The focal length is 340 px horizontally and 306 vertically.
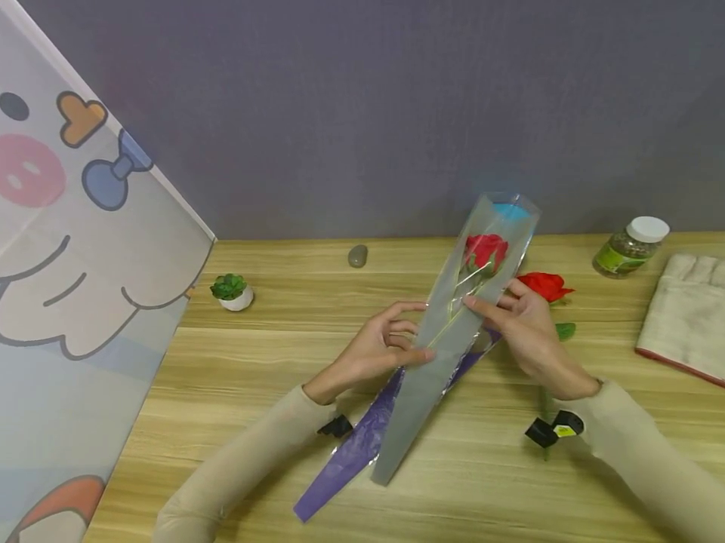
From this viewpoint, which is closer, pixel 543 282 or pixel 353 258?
pixel 543 282

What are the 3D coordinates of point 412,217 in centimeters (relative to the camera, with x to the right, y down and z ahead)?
(9.3, -11.3, 65.2)

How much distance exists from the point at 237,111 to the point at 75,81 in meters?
0.209

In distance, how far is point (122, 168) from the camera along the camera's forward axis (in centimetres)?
49.2

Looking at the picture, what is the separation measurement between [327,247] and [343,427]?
394mm

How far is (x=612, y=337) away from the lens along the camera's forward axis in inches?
21.20

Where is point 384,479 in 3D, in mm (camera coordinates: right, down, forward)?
(29, 301, 447)

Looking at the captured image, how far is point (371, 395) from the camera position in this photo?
1.700ft

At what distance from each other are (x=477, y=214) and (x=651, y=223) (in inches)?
11.15

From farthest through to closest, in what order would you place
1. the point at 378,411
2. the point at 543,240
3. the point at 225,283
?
the point at 543,240 → the point at 225,283 → the point at 378,411

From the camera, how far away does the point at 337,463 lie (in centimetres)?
46.4

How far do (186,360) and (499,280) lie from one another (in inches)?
20.95

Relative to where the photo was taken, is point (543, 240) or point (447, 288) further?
point (543, 240)

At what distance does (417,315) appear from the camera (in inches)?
18.60

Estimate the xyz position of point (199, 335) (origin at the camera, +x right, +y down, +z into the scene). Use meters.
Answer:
(-0.302, 0.131, 0.611)

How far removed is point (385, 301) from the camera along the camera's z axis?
634 millimetres

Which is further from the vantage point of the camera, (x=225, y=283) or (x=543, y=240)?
(x=543, y=240)

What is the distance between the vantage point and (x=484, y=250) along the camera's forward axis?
1.471ft

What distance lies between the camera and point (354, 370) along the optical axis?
0.409 meters

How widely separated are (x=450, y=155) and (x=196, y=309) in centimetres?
54.7

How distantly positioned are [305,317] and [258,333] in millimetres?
90

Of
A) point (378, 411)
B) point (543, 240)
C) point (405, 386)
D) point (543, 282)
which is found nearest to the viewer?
point (405, 386)

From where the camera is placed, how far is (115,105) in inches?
17.82
